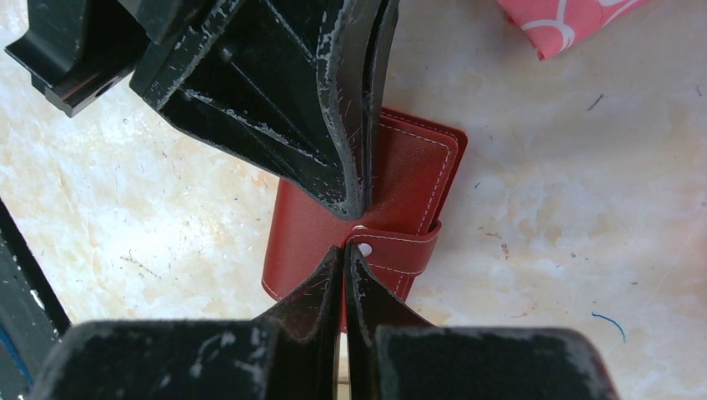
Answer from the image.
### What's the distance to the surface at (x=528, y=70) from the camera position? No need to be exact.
0.14 m.

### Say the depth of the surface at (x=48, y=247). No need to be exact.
0.26 m.

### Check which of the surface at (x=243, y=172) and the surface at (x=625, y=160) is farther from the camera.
The surface at (x=243, y=172).

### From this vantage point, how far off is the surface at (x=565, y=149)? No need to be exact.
0.15 m.

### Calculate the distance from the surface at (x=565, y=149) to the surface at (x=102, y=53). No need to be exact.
0.16 m.

